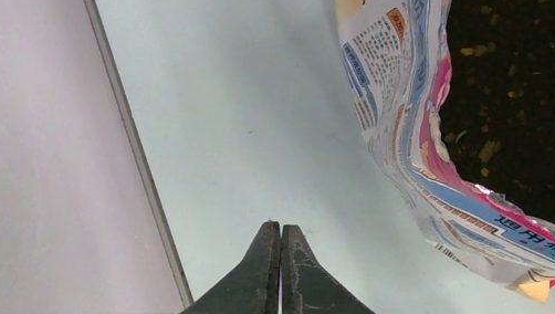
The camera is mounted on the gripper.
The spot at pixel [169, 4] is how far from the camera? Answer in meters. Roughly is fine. Approx. 0.58 meters
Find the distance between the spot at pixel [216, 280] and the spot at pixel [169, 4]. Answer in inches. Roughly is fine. Approx. 13 inches
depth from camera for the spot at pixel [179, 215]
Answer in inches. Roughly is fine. Approx. 23 inches
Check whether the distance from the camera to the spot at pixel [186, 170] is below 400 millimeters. No
